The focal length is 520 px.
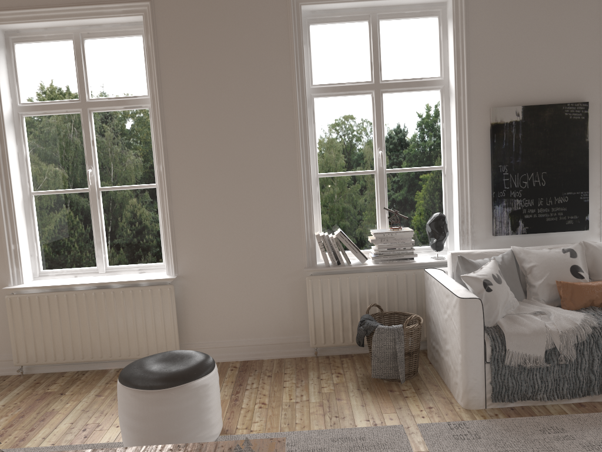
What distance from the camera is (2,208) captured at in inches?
147

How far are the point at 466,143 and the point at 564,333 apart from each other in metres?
1.50

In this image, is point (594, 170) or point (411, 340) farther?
point (594, 170)

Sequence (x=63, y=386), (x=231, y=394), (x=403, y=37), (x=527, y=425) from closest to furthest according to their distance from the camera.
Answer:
(x=527, y=425) → (x=231, y=394) → (x=63, y=386) → (x=403, y=37)

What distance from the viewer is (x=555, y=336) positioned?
9.24ft

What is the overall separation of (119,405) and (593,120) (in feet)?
11.7

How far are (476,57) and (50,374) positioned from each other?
3.82 metres

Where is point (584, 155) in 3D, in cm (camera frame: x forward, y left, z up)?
(369, -201, 50)

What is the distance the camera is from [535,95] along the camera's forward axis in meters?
3.68

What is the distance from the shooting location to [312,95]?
385cm

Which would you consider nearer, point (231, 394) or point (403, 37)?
point (231, 394)

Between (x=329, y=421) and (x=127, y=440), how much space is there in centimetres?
105

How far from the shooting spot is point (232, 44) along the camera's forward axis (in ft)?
11.9

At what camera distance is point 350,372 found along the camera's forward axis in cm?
351

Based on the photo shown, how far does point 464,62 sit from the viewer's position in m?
3.65

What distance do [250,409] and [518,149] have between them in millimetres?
2518

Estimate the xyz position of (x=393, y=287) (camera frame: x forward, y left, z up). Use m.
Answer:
(3.75, -0.66, -0.44)

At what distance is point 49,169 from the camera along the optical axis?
3.94 metres

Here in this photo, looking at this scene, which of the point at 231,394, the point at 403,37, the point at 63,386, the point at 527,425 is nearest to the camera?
the point at 527,425

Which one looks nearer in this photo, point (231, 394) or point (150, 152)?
point (231, 394)

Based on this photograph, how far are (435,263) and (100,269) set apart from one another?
2517mm

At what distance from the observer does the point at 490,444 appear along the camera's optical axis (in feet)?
8.29

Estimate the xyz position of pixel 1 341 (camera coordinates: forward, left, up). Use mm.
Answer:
(3866, 2221, -852)
